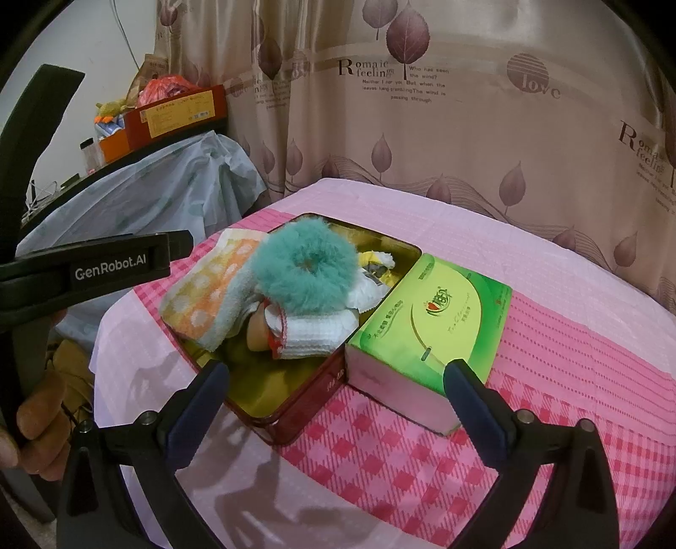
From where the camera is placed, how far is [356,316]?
211 mm

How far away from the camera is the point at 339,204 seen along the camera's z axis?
48.4 cm

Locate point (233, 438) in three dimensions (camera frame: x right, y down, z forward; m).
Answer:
(-0.083, 0.122, 0.171)

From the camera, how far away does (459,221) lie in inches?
16.55

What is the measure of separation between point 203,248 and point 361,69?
0.474m

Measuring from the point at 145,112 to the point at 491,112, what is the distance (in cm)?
85.5

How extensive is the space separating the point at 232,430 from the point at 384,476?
0.405 ft

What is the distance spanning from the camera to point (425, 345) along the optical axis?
159 mm

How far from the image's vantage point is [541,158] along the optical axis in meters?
0.307

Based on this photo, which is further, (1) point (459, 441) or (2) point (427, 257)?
(2) point (427, 257)

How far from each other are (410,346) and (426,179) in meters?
0.428

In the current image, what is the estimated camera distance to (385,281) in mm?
269

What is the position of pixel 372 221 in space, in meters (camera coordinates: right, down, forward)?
(0.058, -0.109, 0.428)

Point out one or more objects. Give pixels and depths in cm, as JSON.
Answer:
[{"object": "teal fluffy scrunchie", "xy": [304, 270], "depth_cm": 19.5}, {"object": "green tissue pack", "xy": [431, 321], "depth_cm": 17.3}]

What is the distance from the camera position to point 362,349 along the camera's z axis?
0.164 m

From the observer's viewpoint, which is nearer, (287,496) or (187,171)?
(287,496)

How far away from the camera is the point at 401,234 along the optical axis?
39.4 centimetres

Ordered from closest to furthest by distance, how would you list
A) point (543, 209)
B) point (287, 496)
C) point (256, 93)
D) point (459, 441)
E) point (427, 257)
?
1. point (287, 496)
2. point (459, 441)
3. point (427, 257)
4. point (543, 209)
5. point (256, 93)
